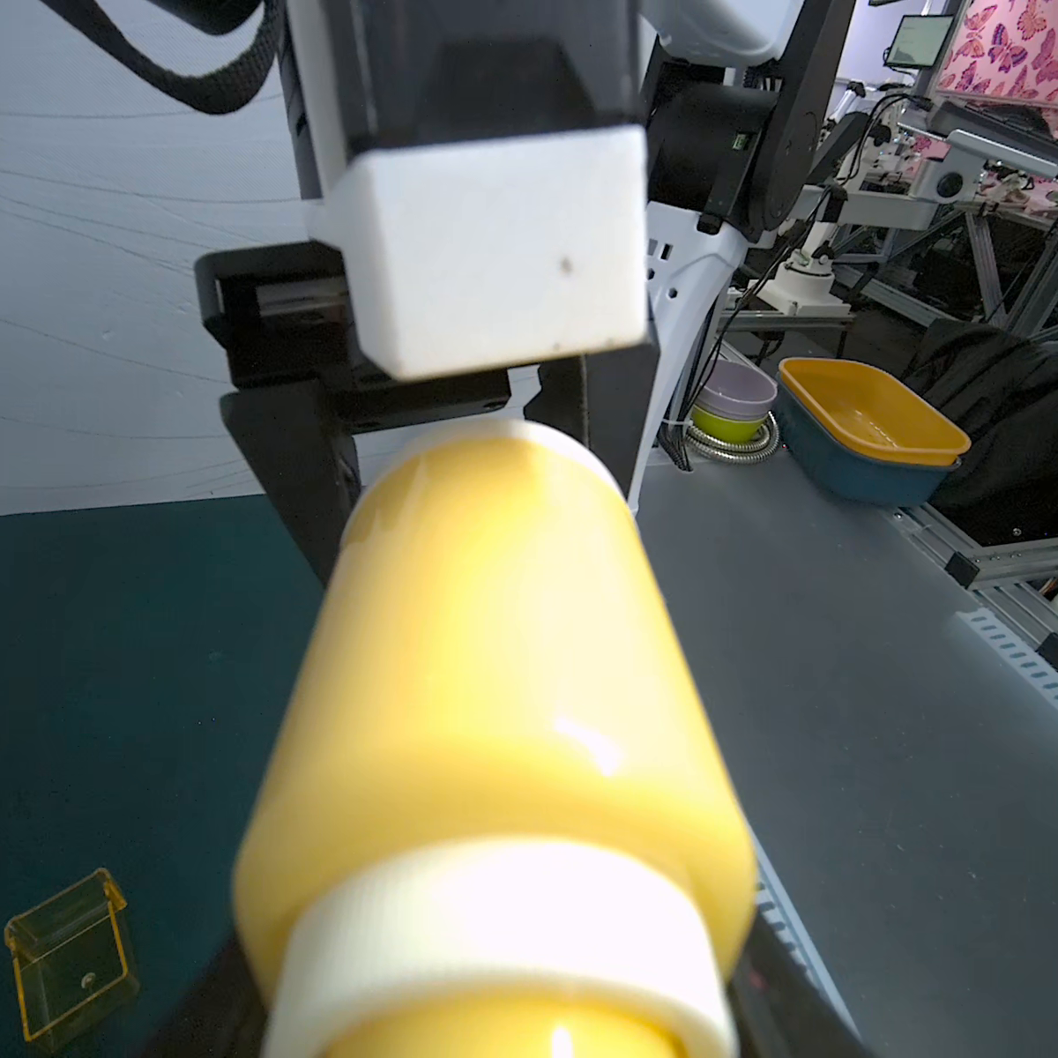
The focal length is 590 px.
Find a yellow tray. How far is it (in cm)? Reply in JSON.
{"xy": [860, 402], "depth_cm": 86.3}
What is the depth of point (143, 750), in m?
0.42
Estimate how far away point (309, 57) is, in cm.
6.2
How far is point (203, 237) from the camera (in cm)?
54.4
